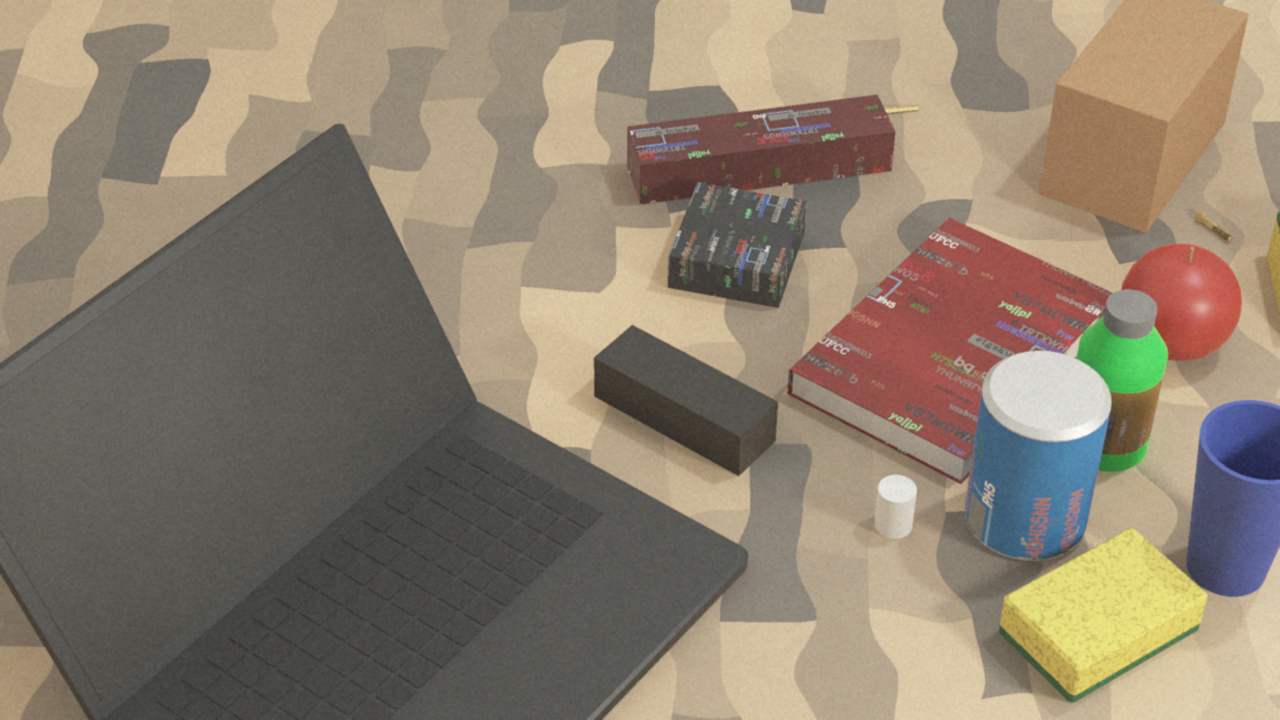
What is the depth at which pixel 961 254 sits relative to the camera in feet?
5.051

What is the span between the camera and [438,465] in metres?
1.407

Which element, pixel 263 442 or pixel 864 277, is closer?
pixel 263 442

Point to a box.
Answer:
(760, 148)

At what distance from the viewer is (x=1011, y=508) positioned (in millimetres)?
1338

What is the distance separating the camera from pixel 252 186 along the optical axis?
1.330 m

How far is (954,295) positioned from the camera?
4.951 feet

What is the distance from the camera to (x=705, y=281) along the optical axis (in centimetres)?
153.4

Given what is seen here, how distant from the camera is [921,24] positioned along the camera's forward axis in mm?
1774

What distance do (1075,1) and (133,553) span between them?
90.3 centimetres

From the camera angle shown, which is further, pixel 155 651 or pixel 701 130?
pixel 701 130

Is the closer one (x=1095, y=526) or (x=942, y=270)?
(x=1095, y=526)

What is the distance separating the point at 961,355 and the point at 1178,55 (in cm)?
28.8

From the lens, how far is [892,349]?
1471 mm

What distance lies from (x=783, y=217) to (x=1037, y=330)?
192 millimetres

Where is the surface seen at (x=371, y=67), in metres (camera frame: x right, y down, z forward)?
(-0.203, -0.222, 1.731)

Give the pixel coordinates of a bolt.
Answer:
(1212, 226)

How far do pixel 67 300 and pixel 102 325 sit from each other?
293mm

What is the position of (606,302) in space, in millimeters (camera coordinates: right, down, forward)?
(-23, -39, 1537)
